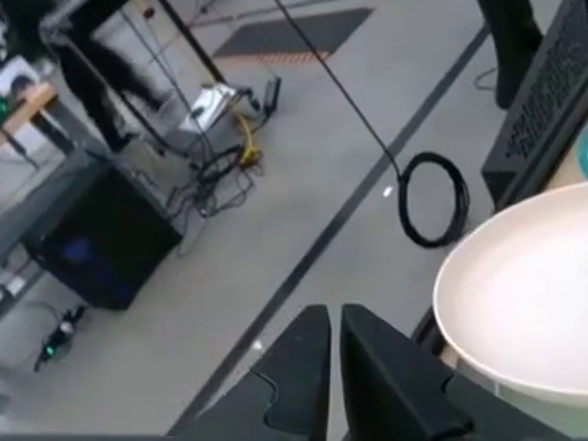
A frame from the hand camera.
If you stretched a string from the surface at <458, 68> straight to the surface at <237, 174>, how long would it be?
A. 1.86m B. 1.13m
B. 1.13m
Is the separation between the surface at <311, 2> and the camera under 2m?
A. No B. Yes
A. No
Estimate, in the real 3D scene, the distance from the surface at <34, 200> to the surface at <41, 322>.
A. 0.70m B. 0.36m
A. 0.70m
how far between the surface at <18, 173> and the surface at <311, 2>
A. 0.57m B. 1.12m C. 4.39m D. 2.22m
D. 2.22m
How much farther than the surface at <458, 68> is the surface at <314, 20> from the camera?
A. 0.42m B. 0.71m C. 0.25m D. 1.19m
D. 1.19m
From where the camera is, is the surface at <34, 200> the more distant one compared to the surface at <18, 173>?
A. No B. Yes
A. No
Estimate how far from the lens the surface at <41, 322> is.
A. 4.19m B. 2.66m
B. 2.66m
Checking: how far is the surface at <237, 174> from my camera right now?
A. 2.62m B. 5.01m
A. 2.62m
